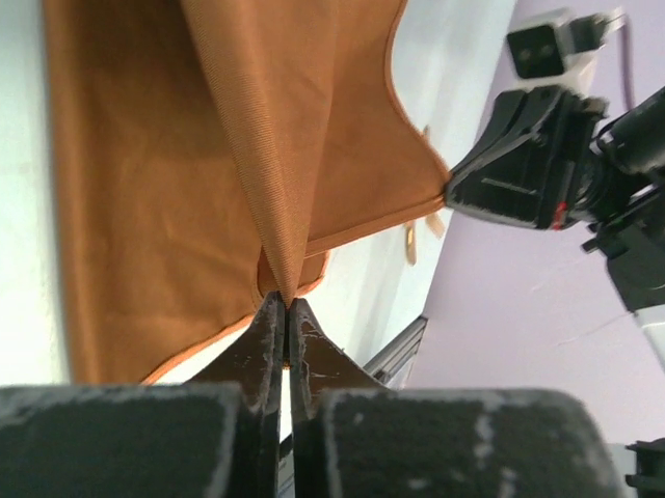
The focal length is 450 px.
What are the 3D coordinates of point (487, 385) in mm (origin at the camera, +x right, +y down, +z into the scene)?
(294, 261, 874)

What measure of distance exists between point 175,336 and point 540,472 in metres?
0.25

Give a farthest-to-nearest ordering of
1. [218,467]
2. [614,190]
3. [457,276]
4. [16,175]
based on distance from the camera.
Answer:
[457,276] > [614,190] > [16,175] > [218,467]

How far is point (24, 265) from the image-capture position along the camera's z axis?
16.8 centimetres

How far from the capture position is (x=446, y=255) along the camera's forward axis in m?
0.87

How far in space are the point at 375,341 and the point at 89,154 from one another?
1.772 feet

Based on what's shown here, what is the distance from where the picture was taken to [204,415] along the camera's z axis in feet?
0.11

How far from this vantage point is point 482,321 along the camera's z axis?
2.813 ft

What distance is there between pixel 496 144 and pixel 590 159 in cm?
8.1

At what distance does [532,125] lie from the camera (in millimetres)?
320

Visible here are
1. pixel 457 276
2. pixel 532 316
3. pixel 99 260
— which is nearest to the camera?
pixel 99 260

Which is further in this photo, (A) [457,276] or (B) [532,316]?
(A) [457,276]

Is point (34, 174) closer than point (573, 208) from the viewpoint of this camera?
Yes

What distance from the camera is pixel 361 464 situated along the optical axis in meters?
0.03

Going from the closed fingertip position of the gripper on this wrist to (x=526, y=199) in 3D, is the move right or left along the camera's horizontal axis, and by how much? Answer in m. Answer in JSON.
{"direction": "right", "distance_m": 0.152}

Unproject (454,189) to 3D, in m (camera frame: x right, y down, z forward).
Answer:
(0.080, -0.039, 0.302)

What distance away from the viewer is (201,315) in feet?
0.89

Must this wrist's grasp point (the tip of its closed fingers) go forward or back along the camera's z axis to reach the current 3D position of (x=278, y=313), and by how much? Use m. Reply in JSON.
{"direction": "back", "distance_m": 0.030}

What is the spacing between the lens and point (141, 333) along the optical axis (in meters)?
0.23

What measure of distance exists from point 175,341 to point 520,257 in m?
0.68

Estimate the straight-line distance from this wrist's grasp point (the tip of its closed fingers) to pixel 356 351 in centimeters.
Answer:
46.5

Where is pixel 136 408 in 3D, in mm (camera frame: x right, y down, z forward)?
(-15, 12, 32)

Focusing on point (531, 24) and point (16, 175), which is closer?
point (16, 175)

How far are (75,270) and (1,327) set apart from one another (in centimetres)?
3.5

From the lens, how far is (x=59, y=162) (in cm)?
16.6

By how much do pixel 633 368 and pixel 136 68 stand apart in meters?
0.84

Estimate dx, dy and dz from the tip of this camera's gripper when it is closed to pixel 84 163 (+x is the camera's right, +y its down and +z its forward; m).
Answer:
(-0.087, -0.053, 0.025)
